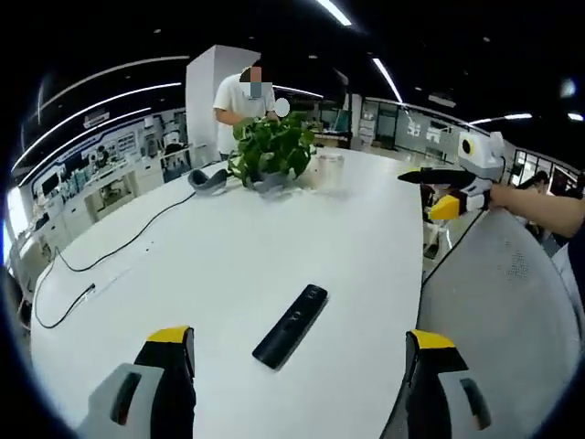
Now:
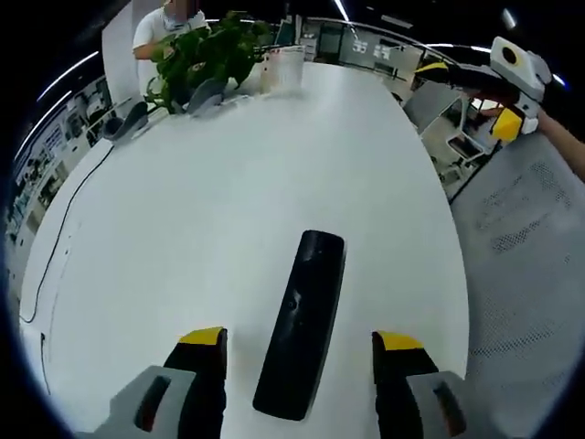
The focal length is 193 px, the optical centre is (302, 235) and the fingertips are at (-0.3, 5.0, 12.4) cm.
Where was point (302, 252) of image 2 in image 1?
[302, 292]
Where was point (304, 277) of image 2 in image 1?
[298, 307]
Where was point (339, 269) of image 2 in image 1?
[319, 307]
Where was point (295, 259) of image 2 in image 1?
[298, 294]
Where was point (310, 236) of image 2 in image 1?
[310, 287]
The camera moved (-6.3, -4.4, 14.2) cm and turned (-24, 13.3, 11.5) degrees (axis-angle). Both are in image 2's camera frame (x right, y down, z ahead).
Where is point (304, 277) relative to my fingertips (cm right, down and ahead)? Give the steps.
In image 1: (298, 307)
Lens distortion: too large to triangulate
Estimated depth ≈ 14.9 cm
Right of the camera = (x − centre x) × depth ÷ focal length = (304 − 302) × 14.9 ÷ 193 = 0.2 cm
Down from the camera = (y − centre y) × depth ÷ focal length = (277 − 235) × 14.9 ÷ 193 = 3.2 cm
Offset = (right, down, depth) − fingertips = (0.2, 3.2, 14.9) − (-0.3, 5.0, 12.4) = (0.5, -1.8, 2.5) cm
Would the fingertips close on that exact spot? no
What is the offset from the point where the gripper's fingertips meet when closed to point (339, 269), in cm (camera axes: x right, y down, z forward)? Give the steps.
In image 1: (319, 307)
Lens distortion: small
Without the rotation = (319, 307) rotated by (24, -13.3, -11.5) degrees = (279, 223)
Shift in x = 279 − 339 = -60 px
Pixels from centre = 279 − 302 = -23 px
Depth = (focal length × move right − pixels from centre × move ahead) ÷ shift = (193 × (-6.3) − (-23) × 14.2) ÷ (-60) = (-1215.9 − (-326.6)) ÷ (-60) = -889.3 ÷ (-60) = 14.8 cm
Right of the camera = (x − centre x) × depth ÷ focal length = (339 − 302) × 14.8 ÷ 193 = 2.8 cm
Down from the camera = (y − centre y) × depth ÷ focal length = (269 − 235) × 14.8 ÷ 193 = 2.6 cm
Offset = (right, down, depth) − fingertips = (2.8, 2.6, 14.8) − (-0.3, 5.0, 12.4) = (3.1, -2.4, 2.4) cm
Would the fingertips close on that exact spot? no
